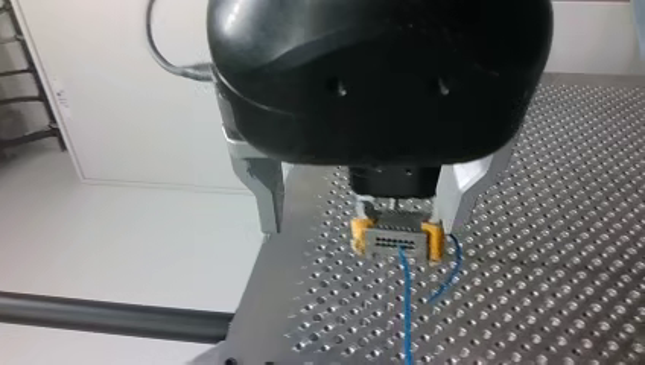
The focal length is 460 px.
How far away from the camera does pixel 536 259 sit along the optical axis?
1.515ft

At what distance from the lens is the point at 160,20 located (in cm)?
143.0

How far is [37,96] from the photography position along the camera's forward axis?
6.102ft

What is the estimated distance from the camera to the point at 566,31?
118.8cm

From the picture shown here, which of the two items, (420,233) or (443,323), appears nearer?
(420,233)

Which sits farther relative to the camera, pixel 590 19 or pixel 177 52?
pixel 177 52

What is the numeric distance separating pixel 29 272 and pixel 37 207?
0.36 metres

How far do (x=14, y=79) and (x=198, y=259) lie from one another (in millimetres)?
1119

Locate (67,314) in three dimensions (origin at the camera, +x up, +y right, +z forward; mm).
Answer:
(-116, -247, 443)

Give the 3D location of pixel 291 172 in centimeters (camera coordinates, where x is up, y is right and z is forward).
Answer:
(2.6, -4.5, 59.5)

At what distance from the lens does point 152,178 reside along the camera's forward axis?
1.76 meters

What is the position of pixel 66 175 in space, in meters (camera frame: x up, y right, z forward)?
(0.069, -1.045, 1.866)

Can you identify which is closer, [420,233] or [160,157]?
[420,233]

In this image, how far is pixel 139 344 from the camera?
4.002ft

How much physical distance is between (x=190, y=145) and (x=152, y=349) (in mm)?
722

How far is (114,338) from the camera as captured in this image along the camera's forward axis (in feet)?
4.06

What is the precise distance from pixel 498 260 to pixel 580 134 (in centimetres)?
32.5

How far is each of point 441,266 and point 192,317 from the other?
243mm

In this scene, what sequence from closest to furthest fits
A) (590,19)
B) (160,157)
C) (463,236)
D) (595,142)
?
(463,236)
(595,142)
(590,19)
(160,157)

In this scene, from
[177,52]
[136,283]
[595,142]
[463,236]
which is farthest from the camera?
[177,52]

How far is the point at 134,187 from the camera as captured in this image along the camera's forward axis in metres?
1.80

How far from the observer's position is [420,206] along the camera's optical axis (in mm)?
533

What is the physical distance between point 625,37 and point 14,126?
7.219 ft
